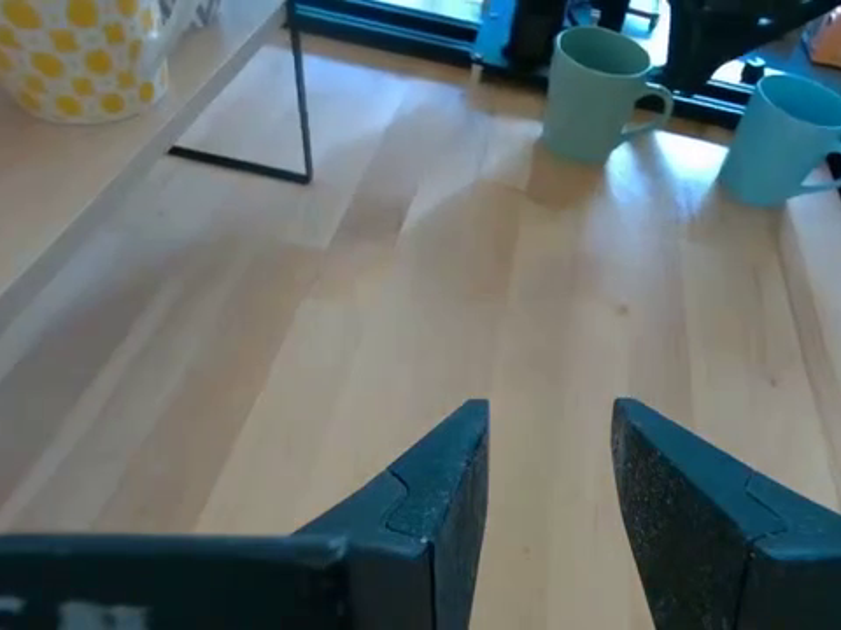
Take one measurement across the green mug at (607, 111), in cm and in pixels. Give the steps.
True size: about 11.7 cm
Opposite edges: (602, 161), (617, 32)
Size in the image = sqrt((617 - 602)^2 + (161 - 32)^2) = 130 px
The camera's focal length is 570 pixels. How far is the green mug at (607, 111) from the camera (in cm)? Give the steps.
Distance = focal length * true size / size in the image = 570 * 11.7 / 130 = 51.3 cm
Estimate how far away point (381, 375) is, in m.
0.373
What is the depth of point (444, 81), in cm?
61.4
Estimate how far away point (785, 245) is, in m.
0.530
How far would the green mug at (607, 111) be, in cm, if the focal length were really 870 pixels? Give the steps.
Distance = focal length * true size / size in the image = 870 * 11.7 / 130 = 78.3 cm
